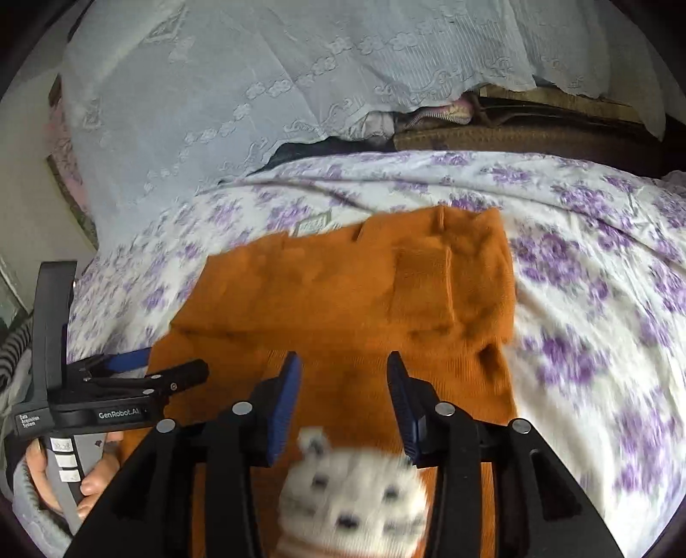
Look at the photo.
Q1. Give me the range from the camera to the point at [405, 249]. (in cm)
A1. It's about 21.5 centimetres away.

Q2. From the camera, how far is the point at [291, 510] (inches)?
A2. Approximately 3.8 inches.

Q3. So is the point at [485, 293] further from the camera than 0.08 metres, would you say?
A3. yes

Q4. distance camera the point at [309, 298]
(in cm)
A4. The camera is 20.5 centimetres from the point at [309, 298].

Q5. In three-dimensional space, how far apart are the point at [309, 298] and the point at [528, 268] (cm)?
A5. That's roughly 18.2 centimetres.

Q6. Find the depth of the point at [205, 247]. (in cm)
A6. Around 37.1 centimetres.

